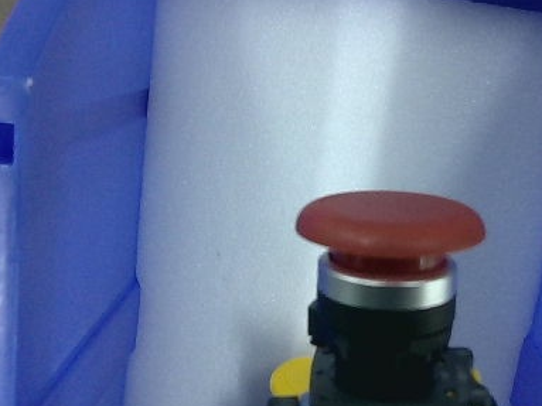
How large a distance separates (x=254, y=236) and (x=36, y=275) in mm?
110

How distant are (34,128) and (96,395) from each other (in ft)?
0.407

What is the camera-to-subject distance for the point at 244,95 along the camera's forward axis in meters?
0.268

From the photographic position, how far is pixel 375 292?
13.1 centimetres

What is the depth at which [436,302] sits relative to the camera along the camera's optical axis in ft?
0.436

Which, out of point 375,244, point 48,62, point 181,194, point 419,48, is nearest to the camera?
point 375,244

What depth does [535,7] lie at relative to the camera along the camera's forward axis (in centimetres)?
24.9

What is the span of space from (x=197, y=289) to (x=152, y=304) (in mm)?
21

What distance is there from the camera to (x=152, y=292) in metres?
0.292

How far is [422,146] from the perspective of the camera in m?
0.266

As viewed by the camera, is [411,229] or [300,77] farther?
[300,77]

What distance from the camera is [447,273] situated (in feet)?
0.443

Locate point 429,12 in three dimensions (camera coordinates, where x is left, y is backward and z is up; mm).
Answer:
(-62, -255, 75)

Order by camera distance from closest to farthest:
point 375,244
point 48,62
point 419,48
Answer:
point 375,244, point 48,62, point 419,48

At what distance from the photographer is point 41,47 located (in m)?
0.170

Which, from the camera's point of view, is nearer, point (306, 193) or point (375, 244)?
point (375, 244)

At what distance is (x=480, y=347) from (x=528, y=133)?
96 millimetres

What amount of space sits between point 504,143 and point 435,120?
30 mm

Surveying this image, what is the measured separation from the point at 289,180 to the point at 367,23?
0.071m

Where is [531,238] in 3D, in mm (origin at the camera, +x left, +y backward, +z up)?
(-110, -271, -15)

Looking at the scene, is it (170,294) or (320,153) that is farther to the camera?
(170,294)

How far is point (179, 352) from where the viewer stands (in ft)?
0.975

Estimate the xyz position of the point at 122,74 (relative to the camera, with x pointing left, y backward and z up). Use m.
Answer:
(0.051, -0.235, 0.045)
